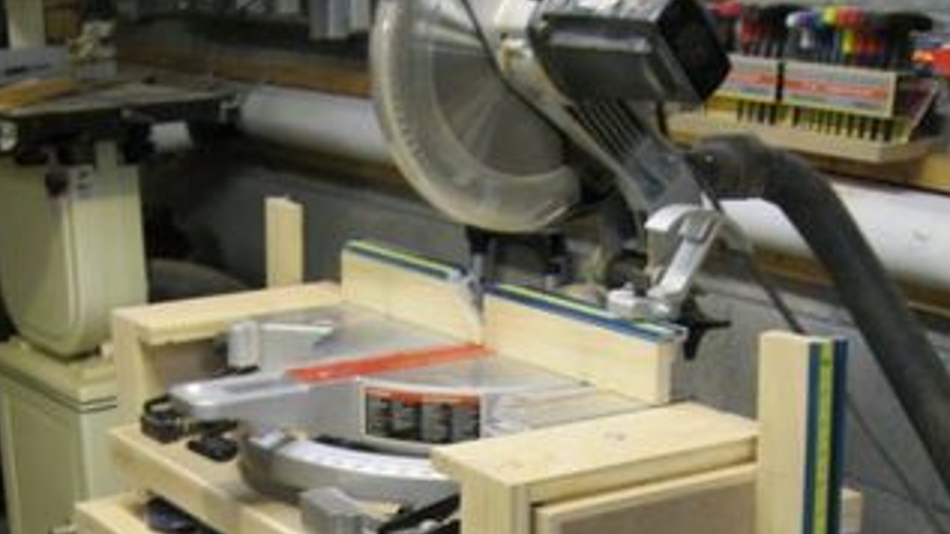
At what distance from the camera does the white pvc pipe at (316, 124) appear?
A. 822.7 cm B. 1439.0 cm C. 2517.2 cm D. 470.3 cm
D.
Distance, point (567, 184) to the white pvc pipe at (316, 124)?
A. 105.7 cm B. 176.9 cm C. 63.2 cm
B.
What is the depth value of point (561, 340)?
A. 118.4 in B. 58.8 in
A.
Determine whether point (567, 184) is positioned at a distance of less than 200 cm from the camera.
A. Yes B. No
B.
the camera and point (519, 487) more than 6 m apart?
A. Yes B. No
B.
